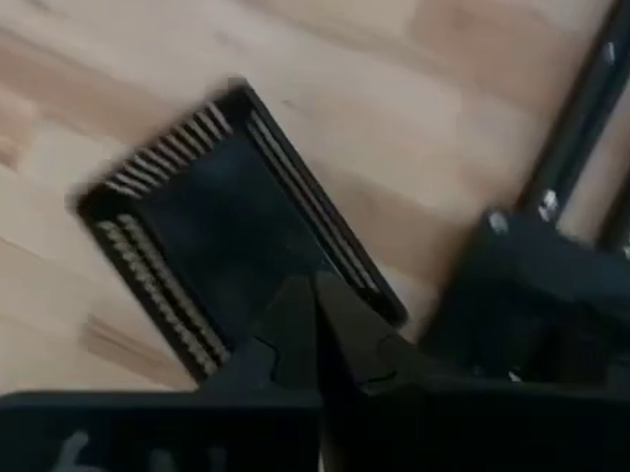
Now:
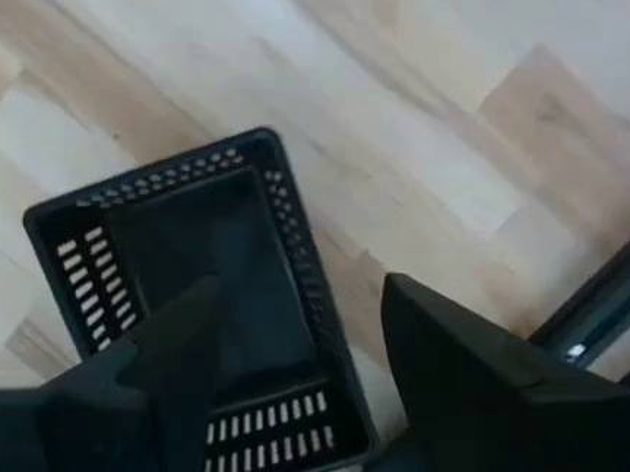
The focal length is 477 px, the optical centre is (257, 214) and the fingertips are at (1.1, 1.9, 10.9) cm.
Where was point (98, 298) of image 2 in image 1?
[148, 270]
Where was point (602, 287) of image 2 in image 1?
[555, 143]
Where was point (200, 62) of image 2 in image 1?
[180, 65]
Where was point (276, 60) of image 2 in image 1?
[237, 46]
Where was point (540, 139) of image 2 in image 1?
[462, 43]
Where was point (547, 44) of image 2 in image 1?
out of view
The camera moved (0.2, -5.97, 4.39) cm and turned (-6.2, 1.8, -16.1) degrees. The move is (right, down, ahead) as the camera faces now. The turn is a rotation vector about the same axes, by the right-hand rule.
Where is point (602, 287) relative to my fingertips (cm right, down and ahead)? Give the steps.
Same point in image 1: (555, 143)
Lens distortion: small
With the camera's turn undone = (555, 143) rotated by (6.2, -1.8, 16.1) degrees = (553, 176)
Parallax in y = 176 - 287 = -111 px
Pixels from centre = 176 - 214 = -38 px
Depth = (focal length * move down - pixels from centre * move ahead) / parallax = (477 * (-5.97) - (-38) * 4.39) / (-111) = (-2847.69 - (-166.82)) / (-111) = -2680.87 / (-111) = 24.2 cm
Right of the camera: about 17.8 cm
Down from the camera: about 3.7 cm
Offset = (right, down, depth) - fingertips = (17.8, 3.7, 24.2) - (1.1, 1.9, 10.9) = (16.7, 1.8, 13.3) cm
If I closed now, would that point be between the fingertips? no
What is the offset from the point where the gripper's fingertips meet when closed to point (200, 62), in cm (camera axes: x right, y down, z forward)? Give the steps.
Same point in image 1: (180, 65)
Lens distortion: small
With the camera's turn undone = (180, 65) rotated by (6.2, -1.8, 16.1) degrees = (215, -13)
Parallax in y = -13 - 62 = -75 px
Pixels from centre = -13 - 214 = -227 px
Depth = (focal length * move down - pixels from centre * move ahead) / parallax = (477 * (-5.97) - (-227) * 4.39) / (-75) = (-2847.69 - (-996.53)) / (-75) = -1851.16 / (-75) = 24.7 cm
Right of the camera = (x - centre x) * depth / focal length = (200 - 257) * 24.7 / 477 = -3.0 cm
Down from the camera = (y - centre y) * depth / focal length = (62 - 214) * 24.7 / 477 = -7.9 cm
Offset = (right, down, depth) - fingertips = (-3.0, -7.9, 24.7) - (1.1, 1.9, 10.9) = (-4.1, -9.8, 13.8) cm
If I closed now, would that point be between the fingertips? no
